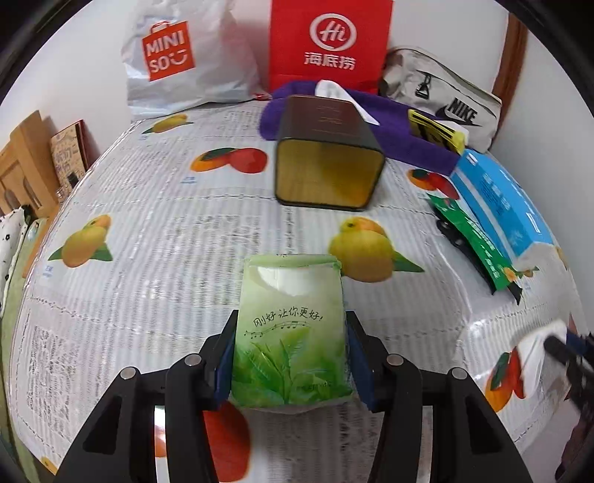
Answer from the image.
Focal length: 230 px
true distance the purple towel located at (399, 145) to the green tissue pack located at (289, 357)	27.2 centimetres
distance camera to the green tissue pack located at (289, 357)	8.9 centimetres
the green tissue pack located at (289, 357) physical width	4.9 centimetres
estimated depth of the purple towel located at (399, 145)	23.8 centimetres
